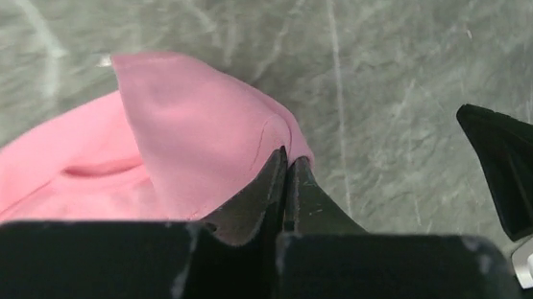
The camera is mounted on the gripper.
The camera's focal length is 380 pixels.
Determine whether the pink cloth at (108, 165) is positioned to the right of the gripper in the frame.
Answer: No.
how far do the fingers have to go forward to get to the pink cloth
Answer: 9.2cm.
